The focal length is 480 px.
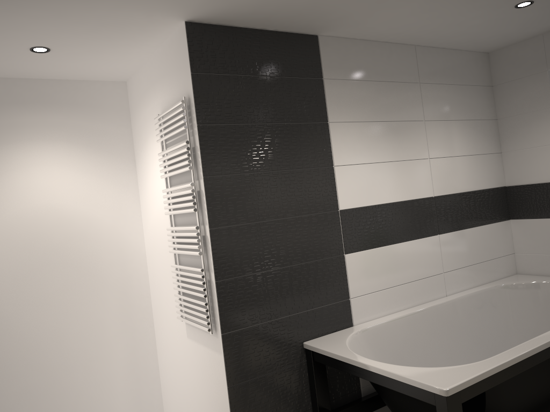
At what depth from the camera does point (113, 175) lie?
345 centimetres

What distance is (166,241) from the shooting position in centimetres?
312

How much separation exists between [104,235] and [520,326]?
314 centimetres

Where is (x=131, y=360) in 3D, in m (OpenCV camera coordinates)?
(-1.03, 1.22, 3.41)

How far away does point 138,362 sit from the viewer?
3.44 m

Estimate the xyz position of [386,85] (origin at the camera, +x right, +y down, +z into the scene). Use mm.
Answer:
(778, -729, 3307)

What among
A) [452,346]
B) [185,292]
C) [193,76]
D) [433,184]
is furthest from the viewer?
[433,184]

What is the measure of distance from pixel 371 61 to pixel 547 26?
135cm

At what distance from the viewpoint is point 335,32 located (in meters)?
3.02

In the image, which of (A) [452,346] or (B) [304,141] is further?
(A) [452,346]

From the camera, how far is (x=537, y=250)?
12.4ft

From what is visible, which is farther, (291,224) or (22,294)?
(22,294)

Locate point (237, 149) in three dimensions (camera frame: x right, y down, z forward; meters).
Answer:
(-0.21, -0.23, 2.65)

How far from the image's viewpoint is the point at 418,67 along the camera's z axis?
11.5ft

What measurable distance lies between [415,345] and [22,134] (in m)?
2.93

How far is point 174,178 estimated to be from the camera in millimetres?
2890

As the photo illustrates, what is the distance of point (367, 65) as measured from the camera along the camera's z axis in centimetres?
322

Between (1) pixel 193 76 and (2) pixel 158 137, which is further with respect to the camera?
(2) pixel 158 137

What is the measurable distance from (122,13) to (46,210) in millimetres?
1526

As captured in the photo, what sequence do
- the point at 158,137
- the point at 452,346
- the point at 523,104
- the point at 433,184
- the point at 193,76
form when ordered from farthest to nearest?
the point at 523,104
the point at 433,184
the point at 452,346
the point at 158,137
the point at 193,76

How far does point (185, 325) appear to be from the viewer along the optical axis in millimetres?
2962

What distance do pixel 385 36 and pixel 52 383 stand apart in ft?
10.5

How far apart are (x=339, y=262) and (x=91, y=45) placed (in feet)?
6.43
